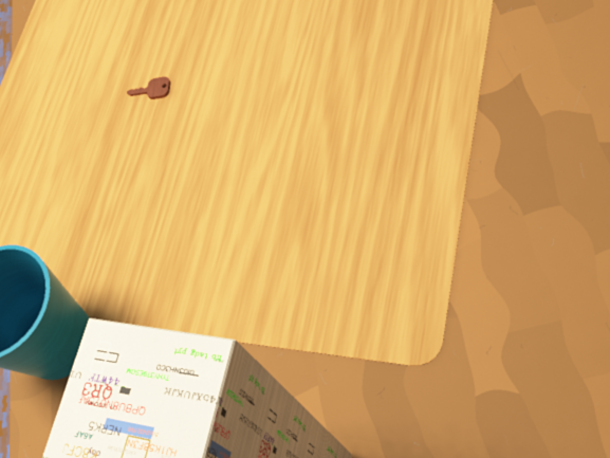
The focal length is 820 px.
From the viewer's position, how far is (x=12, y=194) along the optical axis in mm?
667

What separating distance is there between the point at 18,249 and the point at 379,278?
0.784 feet

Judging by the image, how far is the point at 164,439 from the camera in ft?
1.007

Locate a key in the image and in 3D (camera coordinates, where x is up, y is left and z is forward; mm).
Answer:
(153,89), at (115, 124, 671)

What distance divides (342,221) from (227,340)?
265mm

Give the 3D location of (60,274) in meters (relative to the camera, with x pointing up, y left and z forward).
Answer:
(-0.035, 0.186, 0.617)

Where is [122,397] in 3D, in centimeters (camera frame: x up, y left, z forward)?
(-6.6, 7.2, 31.9)

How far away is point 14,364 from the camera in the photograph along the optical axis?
0.520 meters

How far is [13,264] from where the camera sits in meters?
0.552

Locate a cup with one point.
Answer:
[7, 312]

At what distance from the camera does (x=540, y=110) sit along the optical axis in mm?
572

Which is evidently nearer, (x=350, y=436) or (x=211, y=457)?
(x=211, y=457)

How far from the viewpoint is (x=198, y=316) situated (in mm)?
569

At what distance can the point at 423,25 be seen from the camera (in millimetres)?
630

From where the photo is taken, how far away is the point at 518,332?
50.8cm

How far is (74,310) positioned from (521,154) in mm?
319
